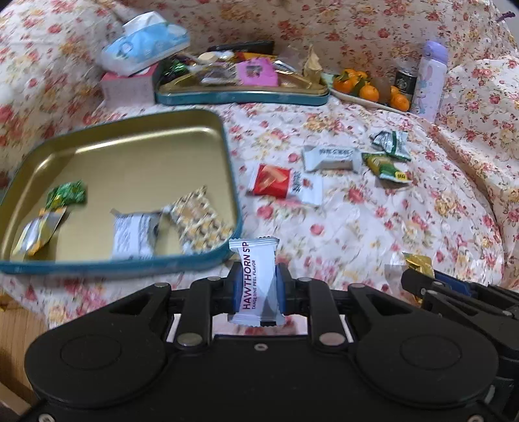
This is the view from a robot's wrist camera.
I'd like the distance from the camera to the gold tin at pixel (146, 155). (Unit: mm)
roughly 278 mm

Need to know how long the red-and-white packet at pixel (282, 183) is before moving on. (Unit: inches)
roughly 3.1 in

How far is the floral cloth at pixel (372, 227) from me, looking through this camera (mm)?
roughly 245 mm

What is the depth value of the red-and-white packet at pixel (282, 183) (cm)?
roughly 25.3 cm

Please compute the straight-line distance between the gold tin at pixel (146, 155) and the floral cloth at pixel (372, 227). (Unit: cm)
roughly 28.6 cm

